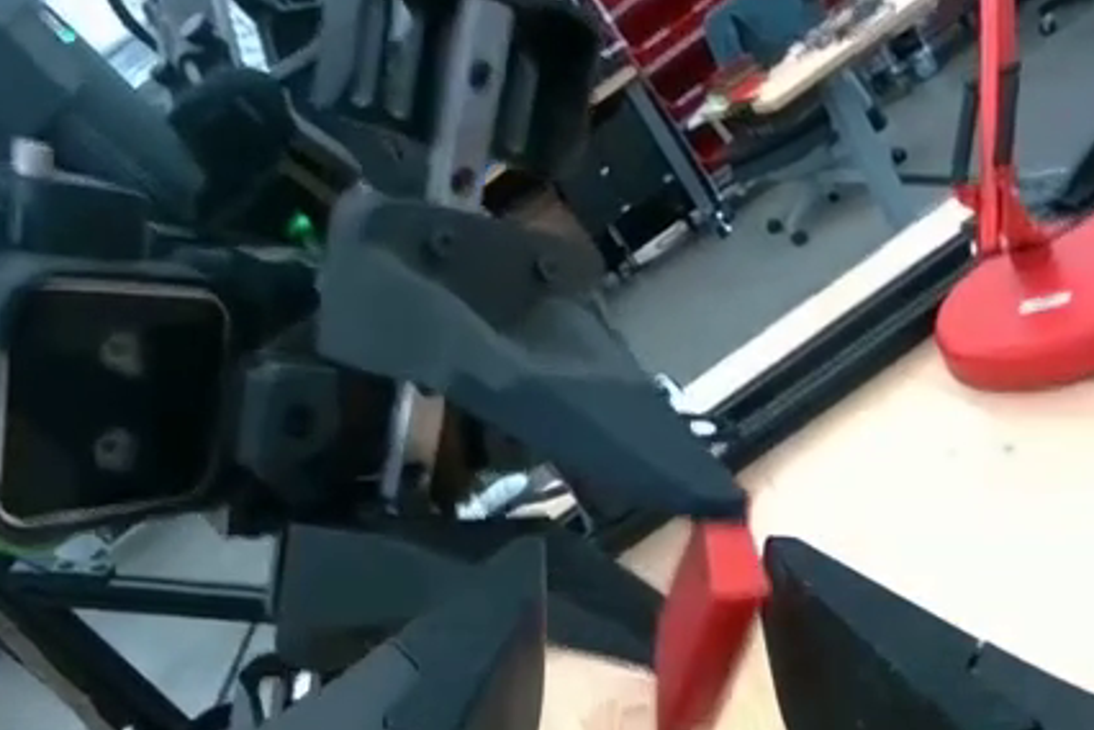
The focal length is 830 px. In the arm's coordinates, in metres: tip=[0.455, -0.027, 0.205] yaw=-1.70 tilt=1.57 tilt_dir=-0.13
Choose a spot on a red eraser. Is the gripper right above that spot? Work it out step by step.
Red eraser: at (717, 589)
Where the gripper would land: (665, 583)
Offset right in the image ~ 0.008 m
Offset up in the image ~ -0.013 m
Image right, in the arm's axes = (cos(yaw), sin(yaw)) = (cos(-1.70), sin(-1.70)) = (-0.129, -0.992)
Image up, in the arm's axes = (-sin(yaw), cos(yaw)) = (0.992, -0.129)
Move = offset right * image right + offset up * image up = 0.008 * (-0.129, -0.992) + (-0.013) * (0.992, -0.129) = (-0.014, -0.006) m
New position = tip + move = (0.455, -0.027) + (-0.014, -0.006) = (0.441, -0.033) m
Length of the move = sqrt((-0.014)**2 + (-0.006)**2) = 0.015 m
Lined up (within 0.02 m)? 0.015 < 0.02, so yes
